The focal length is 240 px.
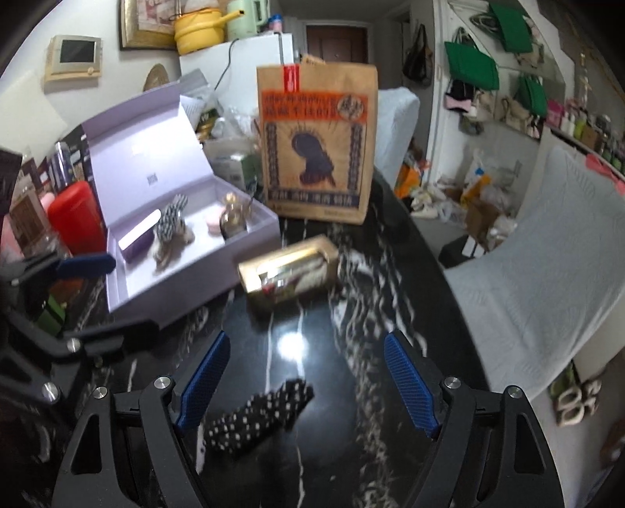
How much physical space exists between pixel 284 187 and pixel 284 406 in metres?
0.288

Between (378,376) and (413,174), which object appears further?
(413,174)

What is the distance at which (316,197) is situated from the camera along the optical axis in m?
0.342

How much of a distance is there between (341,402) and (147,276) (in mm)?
302

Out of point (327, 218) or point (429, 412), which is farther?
point (327, 218)

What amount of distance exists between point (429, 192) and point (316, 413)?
2.029m

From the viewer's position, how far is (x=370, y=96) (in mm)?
231

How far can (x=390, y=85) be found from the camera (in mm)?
2383

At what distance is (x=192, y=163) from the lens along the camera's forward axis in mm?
383

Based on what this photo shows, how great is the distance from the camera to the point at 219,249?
24.4 cm

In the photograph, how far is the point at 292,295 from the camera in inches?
9.83

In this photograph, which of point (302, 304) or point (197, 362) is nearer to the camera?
point (197, 362)

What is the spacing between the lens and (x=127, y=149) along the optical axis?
32.5 centimetres

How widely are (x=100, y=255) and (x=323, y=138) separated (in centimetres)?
28.5

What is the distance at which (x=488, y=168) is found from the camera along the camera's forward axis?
1411 millimetres

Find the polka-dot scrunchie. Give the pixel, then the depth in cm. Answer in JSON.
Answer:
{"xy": [258, 414], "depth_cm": 16.8}

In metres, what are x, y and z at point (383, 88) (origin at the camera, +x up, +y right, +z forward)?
(2.476, 1.051, 2.554)

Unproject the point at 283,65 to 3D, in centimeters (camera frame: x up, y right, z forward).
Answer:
(24.9, -3.1, 21.9)
